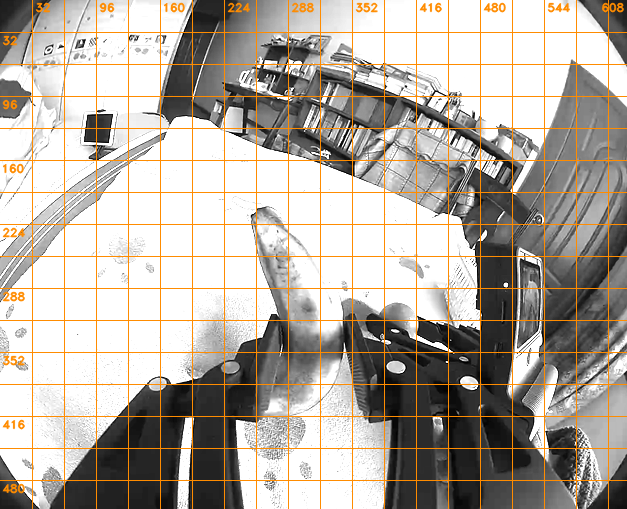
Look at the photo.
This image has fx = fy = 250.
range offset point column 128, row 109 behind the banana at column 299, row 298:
196.8 centimetres
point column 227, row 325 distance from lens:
17.7 centimetres
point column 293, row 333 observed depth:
10.5 centimetres
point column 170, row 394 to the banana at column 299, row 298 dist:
6.8 centimetres
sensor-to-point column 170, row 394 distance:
5.9 centimetres
